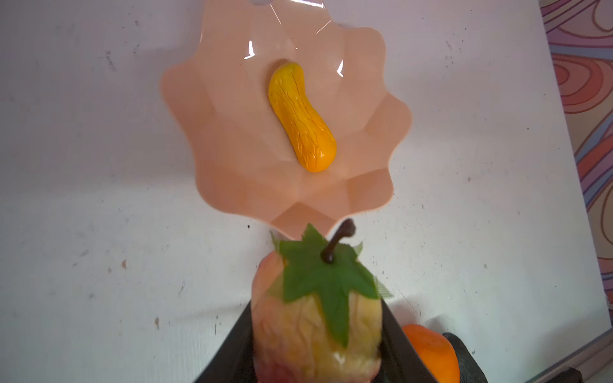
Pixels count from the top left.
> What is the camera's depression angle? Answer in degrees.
73
